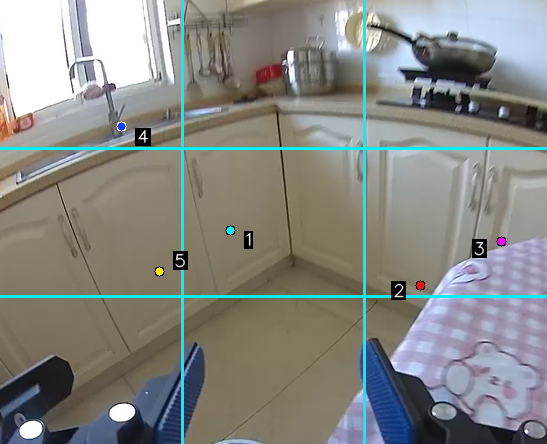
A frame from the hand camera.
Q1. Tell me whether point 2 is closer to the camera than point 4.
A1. Yep.

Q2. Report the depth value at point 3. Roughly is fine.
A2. 31 in.

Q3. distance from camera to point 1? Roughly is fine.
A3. 50 in.

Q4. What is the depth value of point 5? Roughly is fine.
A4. 43 in.

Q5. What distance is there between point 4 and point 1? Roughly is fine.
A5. 28 in.

